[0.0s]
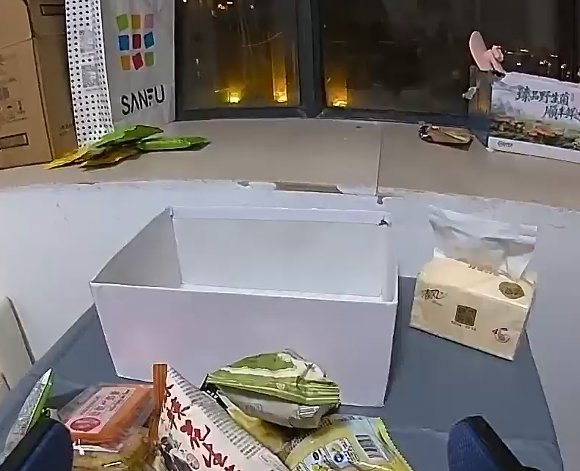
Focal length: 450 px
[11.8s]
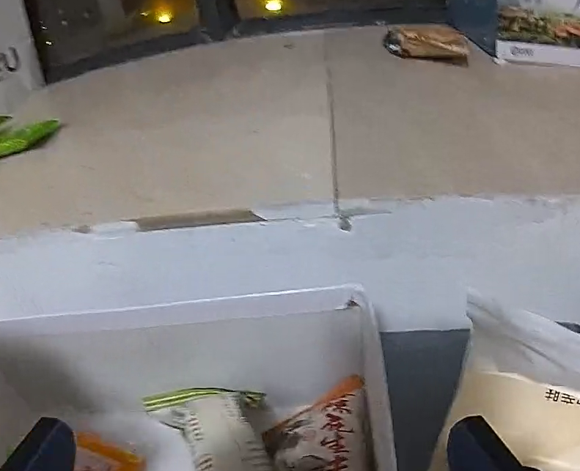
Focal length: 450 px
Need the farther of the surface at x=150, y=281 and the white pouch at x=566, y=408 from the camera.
The surface at x=150, y=281
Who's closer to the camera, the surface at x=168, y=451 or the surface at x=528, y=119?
The surface at x=168, y=451
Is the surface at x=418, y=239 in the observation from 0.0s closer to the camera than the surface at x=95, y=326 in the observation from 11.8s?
No
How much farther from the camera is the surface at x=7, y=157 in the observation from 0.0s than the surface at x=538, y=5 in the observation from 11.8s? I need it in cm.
42.1 cm
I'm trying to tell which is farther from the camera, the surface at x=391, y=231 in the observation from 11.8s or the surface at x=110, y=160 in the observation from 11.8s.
The surface at x=110, y=160 in the observation from 11.8s
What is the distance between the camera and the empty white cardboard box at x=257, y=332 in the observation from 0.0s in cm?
38.4 cm
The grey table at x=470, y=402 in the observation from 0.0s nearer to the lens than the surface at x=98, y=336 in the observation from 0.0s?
Yes
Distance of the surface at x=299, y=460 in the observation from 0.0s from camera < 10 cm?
No
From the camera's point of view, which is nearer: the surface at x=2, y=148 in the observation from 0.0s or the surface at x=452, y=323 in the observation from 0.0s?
The surface at x=452, y=323 in the observation from 0.0s
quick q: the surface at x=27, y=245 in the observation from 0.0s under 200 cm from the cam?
Yes
